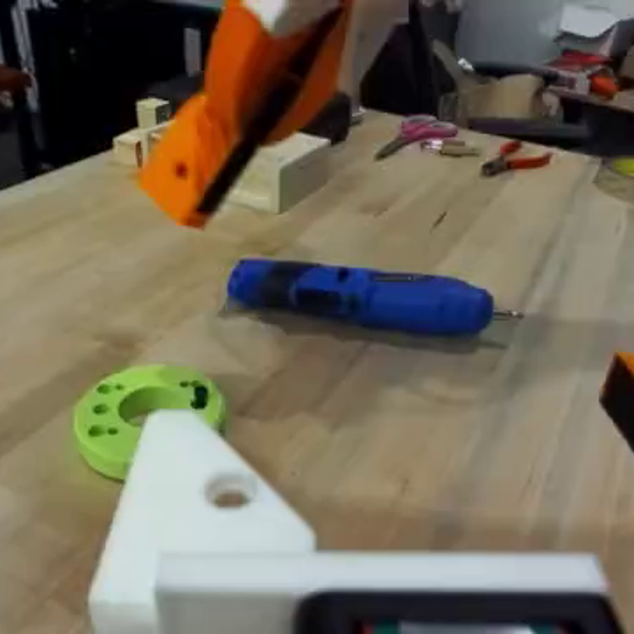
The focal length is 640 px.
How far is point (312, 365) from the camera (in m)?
0.463
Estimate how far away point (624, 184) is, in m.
0.768
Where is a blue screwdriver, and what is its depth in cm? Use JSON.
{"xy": [425, 305], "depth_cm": 47.6}
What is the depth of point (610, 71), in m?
1.995
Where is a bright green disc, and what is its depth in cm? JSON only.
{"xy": [147, 388], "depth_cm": 40.1}
